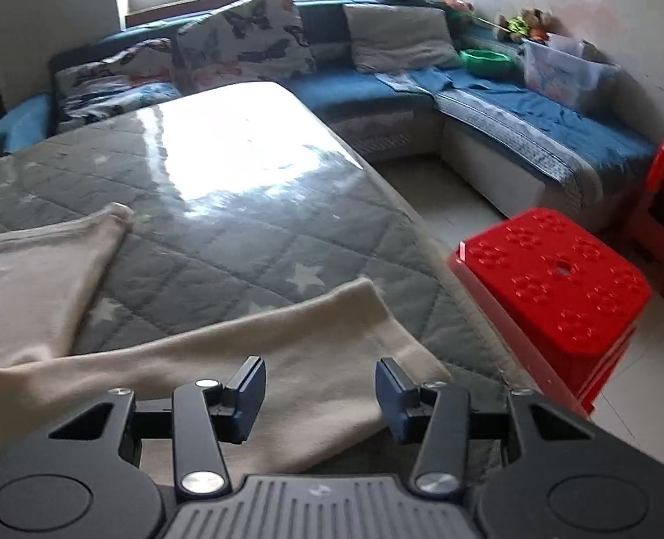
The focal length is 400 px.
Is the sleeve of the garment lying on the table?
Yes, it is.

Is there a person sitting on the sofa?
No, nobody is.

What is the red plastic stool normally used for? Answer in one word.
Sitting

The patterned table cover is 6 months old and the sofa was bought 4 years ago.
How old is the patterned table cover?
6 months

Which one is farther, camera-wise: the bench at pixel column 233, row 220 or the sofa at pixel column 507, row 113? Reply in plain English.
The sofa is farther.

